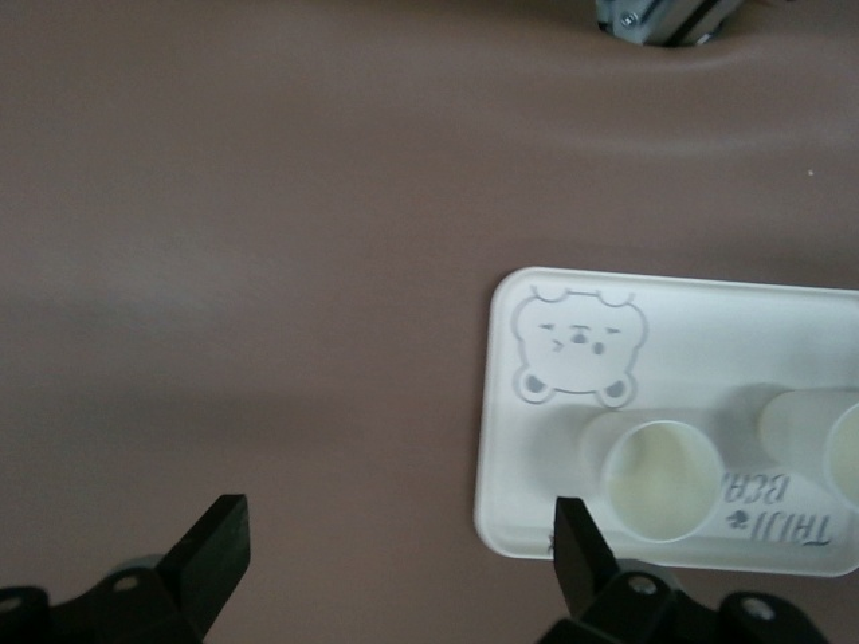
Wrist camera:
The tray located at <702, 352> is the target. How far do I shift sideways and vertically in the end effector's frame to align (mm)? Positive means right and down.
(217, -23)
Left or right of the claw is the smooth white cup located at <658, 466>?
right
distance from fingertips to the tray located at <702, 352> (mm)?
324
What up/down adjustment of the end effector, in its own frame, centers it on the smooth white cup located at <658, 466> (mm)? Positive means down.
65
